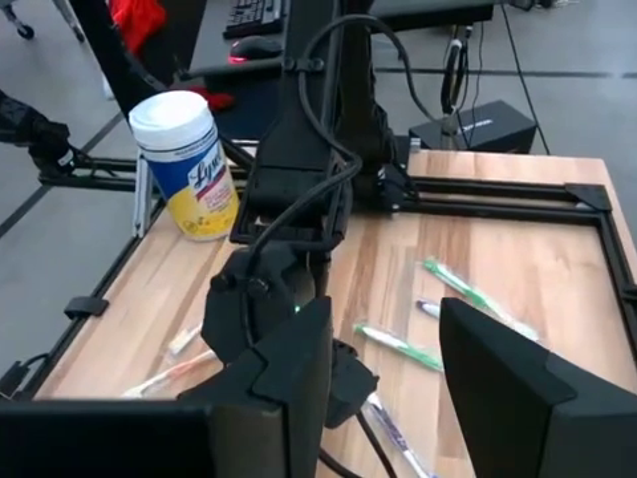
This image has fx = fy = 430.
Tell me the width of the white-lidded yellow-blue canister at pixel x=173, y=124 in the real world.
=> Around 105 millimeters.
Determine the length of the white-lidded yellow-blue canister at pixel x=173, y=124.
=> Around 228 millimeters.
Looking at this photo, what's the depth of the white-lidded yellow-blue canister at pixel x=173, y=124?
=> Around 567 millimeters.
